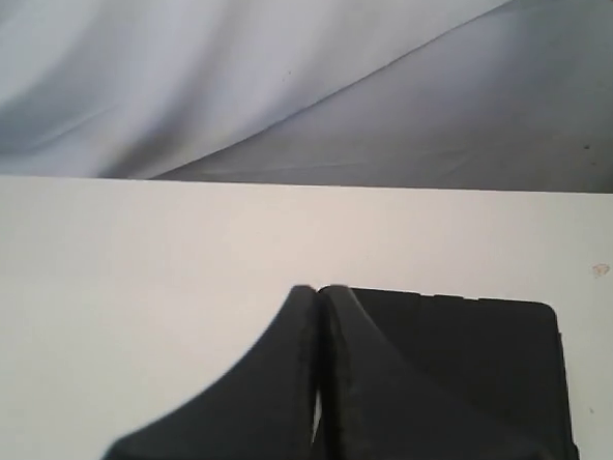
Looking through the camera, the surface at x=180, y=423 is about 6.3 cm away.
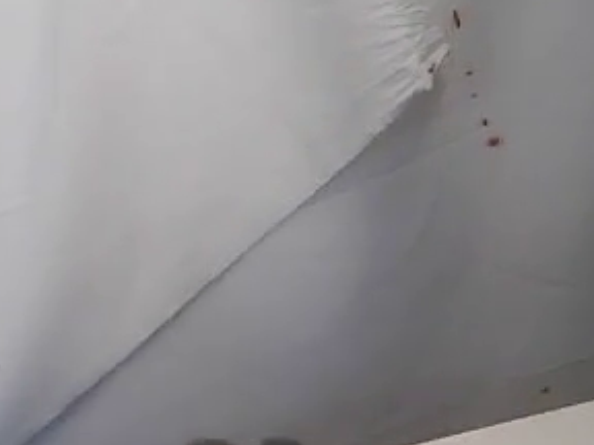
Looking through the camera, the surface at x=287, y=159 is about 91.1 cm away.
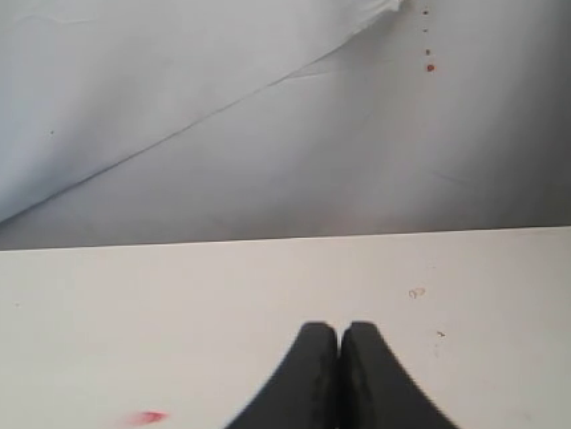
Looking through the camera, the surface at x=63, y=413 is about 47.0 cm away.
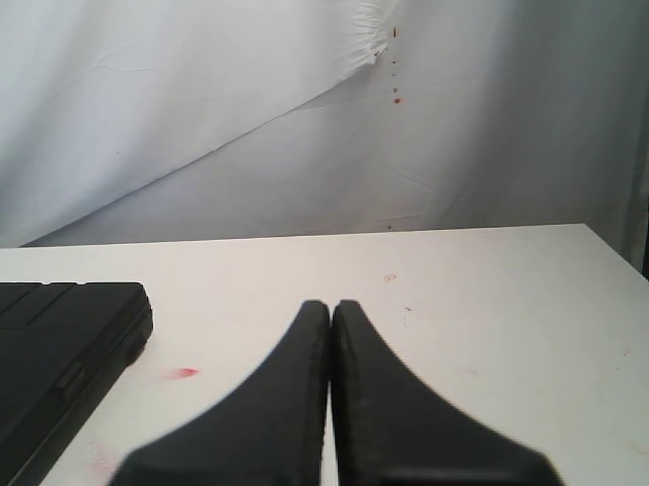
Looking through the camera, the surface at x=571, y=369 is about 42.7 cm away.
